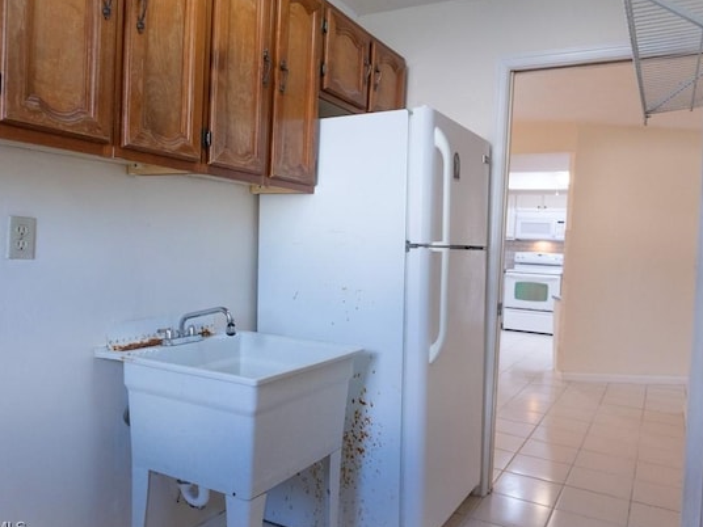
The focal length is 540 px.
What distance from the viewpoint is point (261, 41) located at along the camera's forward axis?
186 centimetres

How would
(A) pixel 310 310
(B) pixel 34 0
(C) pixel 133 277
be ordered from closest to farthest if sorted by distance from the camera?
1. (B) pixel 34 0
2. (C) pixel 133 277
3. (A) pixel 310 310

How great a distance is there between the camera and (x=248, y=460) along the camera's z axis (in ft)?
4.94

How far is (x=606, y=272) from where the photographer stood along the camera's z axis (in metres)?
5.08

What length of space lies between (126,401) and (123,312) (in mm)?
313

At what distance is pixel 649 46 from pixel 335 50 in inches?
47.9

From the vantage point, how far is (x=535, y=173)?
7.40 metres

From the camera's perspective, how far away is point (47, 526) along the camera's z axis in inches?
64.3

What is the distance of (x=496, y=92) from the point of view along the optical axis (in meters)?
2.67

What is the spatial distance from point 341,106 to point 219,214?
724 millimetres

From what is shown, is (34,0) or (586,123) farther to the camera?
(586,123)

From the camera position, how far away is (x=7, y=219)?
147cm

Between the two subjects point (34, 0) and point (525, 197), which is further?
point (525, 197)

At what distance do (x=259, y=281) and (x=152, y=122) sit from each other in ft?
3.25

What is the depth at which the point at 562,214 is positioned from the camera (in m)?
8.41

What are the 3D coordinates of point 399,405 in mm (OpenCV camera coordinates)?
(181, 537, 2046)

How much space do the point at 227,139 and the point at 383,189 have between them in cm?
61

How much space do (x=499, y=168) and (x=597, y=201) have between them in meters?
2.90

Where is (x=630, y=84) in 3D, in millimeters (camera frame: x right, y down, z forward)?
(1891, -1214, 3673)

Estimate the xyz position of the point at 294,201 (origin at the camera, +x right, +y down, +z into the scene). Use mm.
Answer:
(-236, -258, 2254)

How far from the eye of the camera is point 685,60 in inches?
66.8

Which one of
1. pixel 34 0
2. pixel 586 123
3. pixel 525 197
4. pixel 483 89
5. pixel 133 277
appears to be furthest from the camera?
pixel 525 197

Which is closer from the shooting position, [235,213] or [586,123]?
[235,213]
